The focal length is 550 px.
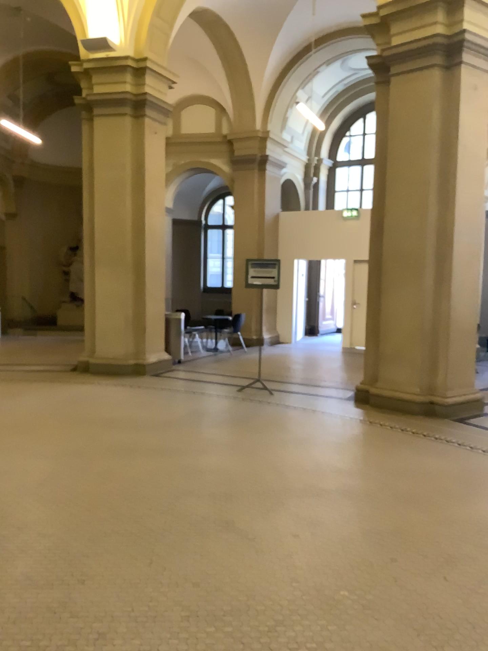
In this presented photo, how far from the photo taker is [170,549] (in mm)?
3115

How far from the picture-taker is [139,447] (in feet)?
15.8

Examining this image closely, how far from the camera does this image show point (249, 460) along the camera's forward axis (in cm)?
460

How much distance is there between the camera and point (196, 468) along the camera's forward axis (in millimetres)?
4391

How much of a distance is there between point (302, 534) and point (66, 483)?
5.91 feet

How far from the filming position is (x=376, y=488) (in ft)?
13.4

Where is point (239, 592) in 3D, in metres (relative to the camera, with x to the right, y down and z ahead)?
(-0.02, 1.36, 2.72)

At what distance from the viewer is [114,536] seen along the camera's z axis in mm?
3248

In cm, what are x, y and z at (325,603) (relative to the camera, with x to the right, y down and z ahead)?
(40, 138, 265)

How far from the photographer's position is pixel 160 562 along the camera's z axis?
2980mm

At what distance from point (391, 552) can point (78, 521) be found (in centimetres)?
191

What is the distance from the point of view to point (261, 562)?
9.86 ft

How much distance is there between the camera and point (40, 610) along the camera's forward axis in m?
2.54

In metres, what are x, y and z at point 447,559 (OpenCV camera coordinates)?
(1.15, 1.36, 3.08)
